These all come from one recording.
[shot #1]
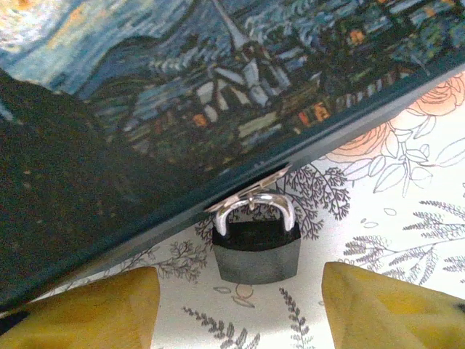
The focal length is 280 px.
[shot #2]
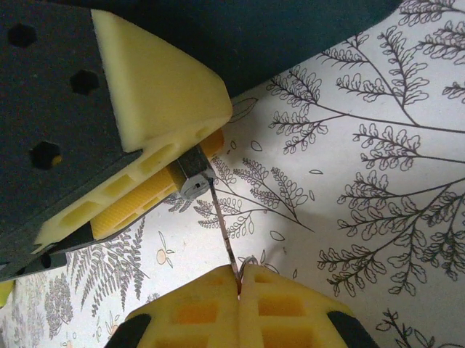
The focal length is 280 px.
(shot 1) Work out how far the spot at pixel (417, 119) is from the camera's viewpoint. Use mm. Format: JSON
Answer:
{"estimate_mm": 127}
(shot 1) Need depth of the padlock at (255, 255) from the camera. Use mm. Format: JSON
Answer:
{"estimate_mm": 104}
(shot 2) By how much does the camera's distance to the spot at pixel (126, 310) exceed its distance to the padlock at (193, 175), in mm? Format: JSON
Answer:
{"estimate_mm": 83}
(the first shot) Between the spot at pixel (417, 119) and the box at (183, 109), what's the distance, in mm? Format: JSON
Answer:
{"estimate_mm": 118}
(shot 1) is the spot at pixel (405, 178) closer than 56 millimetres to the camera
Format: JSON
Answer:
{"estimate": false}
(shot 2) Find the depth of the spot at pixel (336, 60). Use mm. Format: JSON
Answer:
{"estimate_mm": 98}
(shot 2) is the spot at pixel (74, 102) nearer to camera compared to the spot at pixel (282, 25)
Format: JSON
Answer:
{"estimate": true}
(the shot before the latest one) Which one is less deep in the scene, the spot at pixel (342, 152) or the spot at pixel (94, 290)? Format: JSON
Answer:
{"estimate": "spot at pixel (94, 290)"}
